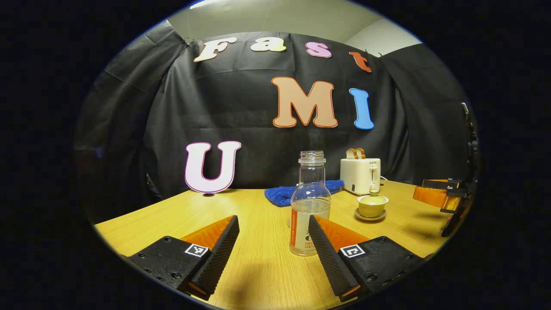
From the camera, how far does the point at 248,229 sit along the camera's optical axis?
0.27m

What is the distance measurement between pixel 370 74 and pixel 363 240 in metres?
1.16

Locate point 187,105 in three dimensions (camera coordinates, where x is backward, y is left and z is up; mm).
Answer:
(-595, 481, 334)

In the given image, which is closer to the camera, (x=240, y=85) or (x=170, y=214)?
(x=170, y=214)

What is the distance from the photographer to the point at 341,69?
24.77 inches

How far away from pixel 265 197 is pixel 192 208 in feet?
0.94

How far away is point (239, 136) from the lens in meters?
0.64

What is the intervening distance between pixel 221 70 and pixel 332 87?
0.65 meters

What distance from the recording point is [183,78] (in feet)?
1.89

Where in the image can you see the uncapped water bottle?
(310, 206)

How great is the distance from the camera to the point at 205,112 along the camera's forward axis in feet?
2.00

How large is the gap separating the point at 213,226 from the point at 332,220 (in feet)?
0.95

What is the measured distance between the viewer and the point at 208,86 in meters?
0.60

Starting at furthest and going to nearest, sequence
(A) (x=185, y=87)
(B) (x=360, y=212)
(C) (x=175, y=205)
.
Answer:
(A) (x=185, y=87)
(C) (x=175, y=205)
(B) (x=360, y=212)

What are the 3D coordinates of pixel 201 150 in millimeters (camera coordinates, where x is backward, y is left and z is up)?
(-607, 360, 43)

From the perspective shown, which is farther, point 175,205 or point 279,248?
point 175,205

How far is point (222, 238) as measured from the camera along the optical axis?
0.09 m

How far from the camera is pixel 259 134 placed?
638 millimetres
